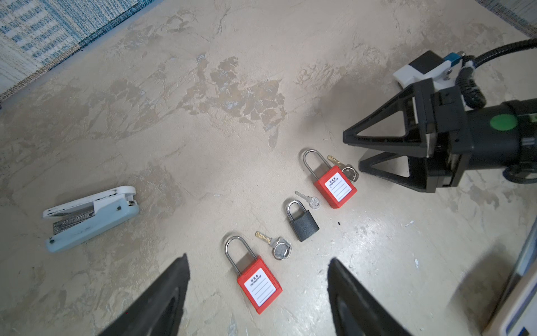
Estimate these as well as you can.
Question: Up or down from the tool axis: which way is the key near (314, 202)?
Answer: Down

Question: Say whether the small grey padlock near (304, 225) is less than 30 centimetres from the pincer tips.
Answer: Yes

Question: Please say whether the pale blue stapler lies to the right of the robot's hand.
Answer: No

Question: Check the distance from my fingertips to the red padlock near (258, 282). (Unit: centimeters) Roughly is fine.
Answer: 16 centimetres

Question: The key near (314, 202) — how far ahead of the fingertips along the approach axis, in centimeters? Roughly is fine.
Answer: 16 centimetres

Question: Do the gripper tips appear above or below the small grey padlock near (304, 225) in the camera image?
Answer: Below

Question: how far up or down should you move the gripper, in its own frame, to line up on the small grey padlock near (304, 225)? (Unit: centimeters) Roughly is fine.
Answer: 10 centimetres down

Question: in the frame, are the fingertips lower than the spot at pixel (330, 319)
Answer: No

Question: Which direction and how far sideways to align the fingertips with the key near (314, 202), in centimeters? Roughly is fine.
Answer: 9 centimetres to the right

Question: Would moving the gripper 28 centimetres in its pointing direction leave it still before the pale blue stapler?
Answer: No

